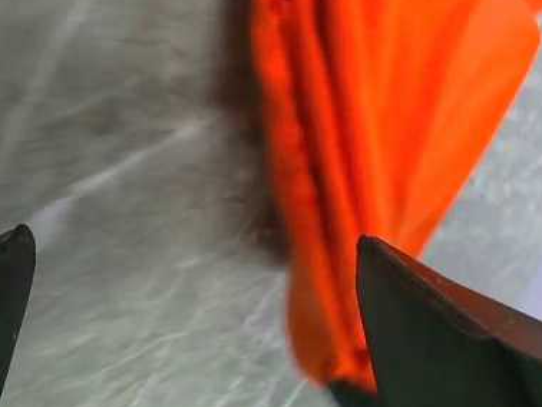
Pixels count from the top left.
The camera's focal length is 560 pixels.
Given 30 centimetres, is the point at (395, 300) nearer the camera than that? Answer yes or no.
Yes

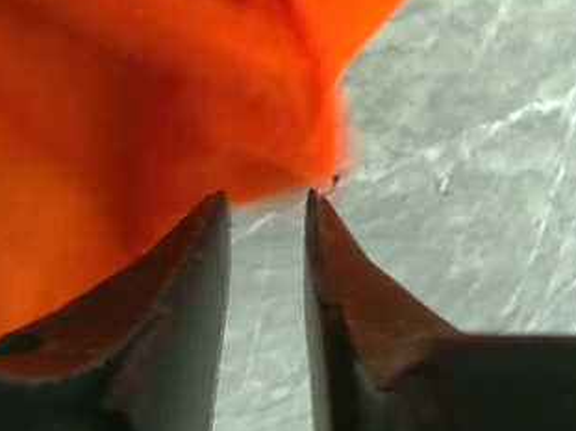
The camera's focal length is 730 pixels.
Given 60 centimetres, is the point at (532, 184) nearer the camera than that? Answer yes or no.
Yes

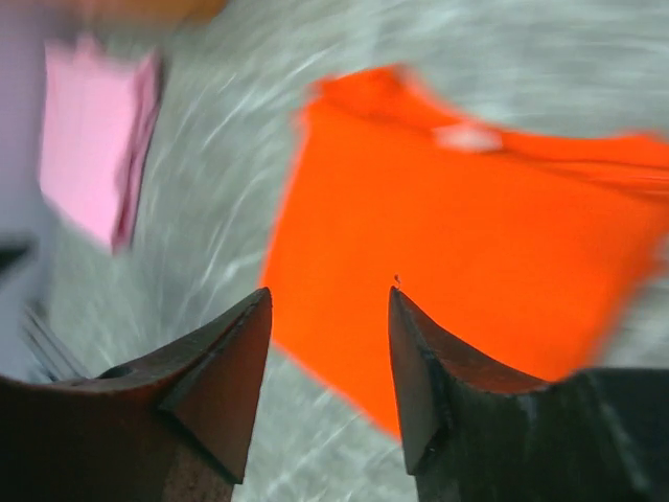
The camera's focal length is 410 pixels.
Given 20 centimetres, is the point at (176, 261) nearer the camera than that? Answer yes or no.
No

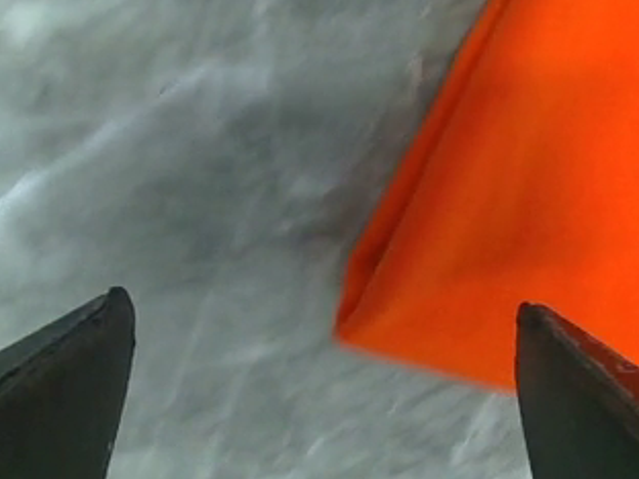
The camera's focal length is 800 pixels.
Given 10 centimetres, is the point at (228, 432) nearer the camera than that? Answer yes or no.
No

